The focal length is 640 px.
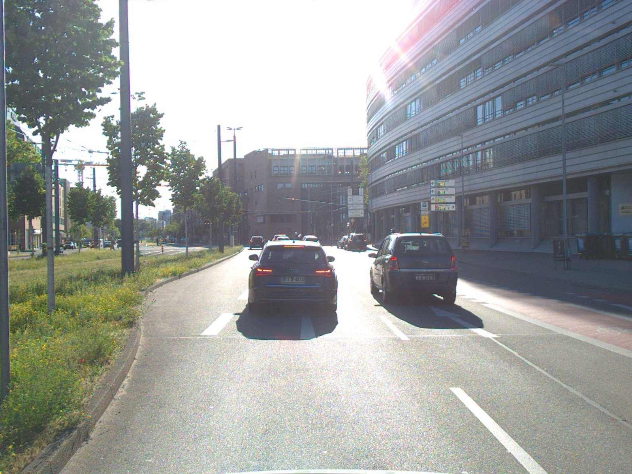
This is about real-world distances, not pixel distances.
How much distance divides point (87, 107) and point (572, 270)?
2172 cm

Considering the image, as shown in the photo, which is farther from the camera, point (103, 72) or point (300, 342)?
point (103, 72)

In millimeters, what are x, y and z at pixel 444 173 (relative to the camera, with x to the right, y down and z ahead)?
(10943, -5091, 54117)

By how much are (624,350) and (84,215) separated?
52.3 meters

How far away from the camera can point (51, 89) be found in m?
10.7

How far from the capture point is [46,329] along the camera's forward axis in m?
9.38

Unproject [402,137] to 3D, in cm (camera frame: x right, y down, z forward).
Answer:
(895, -984, 6624)

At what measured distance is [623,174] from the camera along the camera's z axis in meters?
34.5

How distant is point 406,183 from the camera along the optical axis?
64.1 metres

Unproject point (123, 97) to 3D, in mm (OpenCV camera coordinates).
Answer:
(-5877, -4061, 19428)

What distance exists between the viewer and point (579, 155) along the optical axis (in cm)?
3509

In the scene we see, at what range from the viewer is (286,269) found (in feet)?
39.6

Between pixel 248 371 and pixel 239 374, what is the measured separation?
153mm

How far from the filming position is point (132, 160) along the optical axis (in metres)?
19.6

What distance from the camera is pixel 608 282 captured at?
69.7ft

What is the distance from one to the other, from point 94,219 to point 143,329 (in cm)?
5919

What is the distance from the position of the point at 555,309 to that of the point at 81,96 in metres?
10.4

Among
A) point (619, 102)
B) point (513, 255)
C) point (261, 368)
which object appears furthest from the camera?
point (513, 255)

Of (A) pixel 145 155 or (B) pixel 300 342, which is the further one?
(A) pixel 145 155

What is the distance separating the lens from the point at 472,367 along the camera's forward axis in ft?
25.4

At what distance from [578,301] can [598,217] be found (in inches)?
843

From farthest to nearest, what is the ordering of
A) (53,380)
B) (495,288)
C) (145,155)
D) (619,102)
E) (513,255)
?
(513,255)
(619,102)
(145,155)
(495,288)
(53,380)
